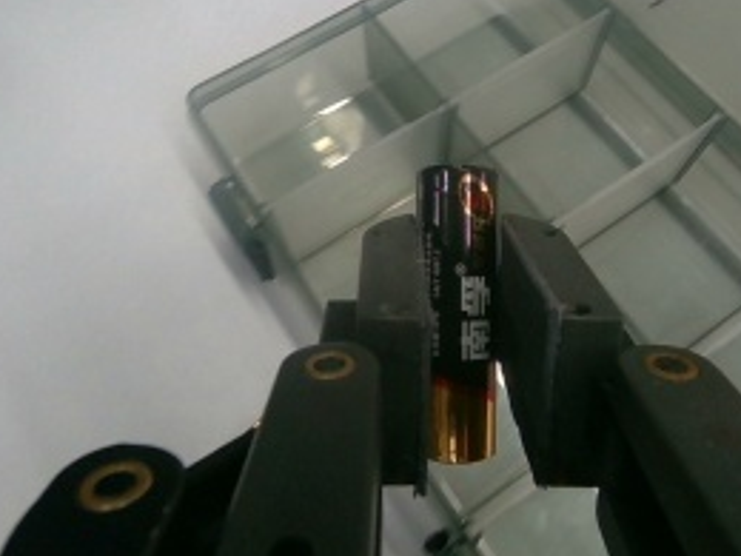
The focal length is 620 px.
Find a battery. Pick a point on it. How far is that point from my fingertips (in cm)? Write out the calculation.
Where the fingertips would meet: pixel (449, 277), depth ≈ 11.2 cm
Battery: pixel (457, 189), depth ≈ 10.9 cm
Forward = object depth - fingertip depth = 10.9 - 11.2 = -0.3 cm
Right of the fingertips ≈ 0.1 cm
Down from the fingertips ≈ -1.6 cm
Straight-line distance = √(forward² + right² + down²) = √((-0.3)² + 0.1² + (-1.6)²) = 1.6 cm
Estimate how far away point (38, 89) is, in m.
0.243
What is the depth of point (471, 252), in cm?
10.6
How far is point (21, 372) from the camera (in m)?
0.199
